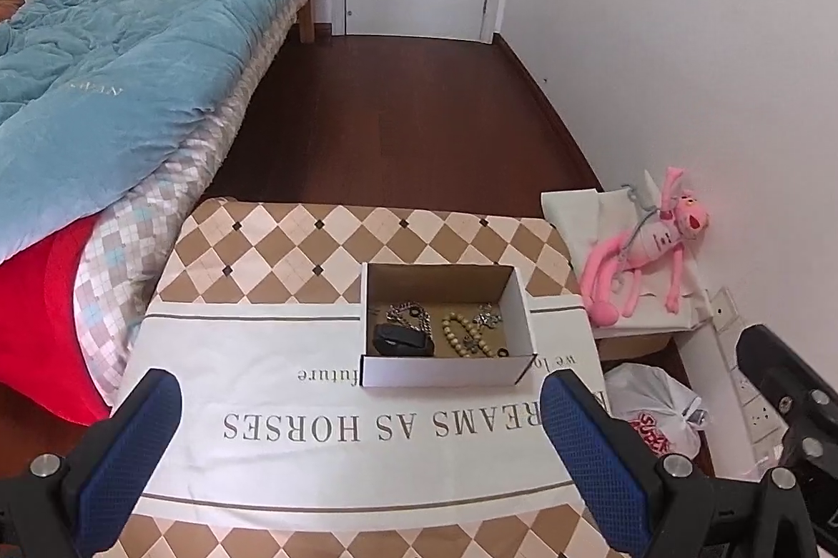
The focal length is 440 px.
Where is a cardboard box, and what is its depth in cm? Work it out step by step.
Position in the image: (444, 289)
Opposite edges: (447, 387), (449, 264)
Size in pixels = √((449 - 447)² + (387 - 264)²) = 123 px
True size ≈ 14.0 cm
Distance from the camera = focal length × true size / size in pixels = 440 × 14.0 / 123 = 50.1 cm
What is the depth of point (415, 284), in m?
0.513
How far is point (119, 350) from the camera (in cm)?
51.3
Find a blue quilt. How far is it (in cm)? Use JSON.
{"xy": [54, 112], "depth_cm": 52.6}
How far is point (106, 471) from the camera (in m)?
0.068
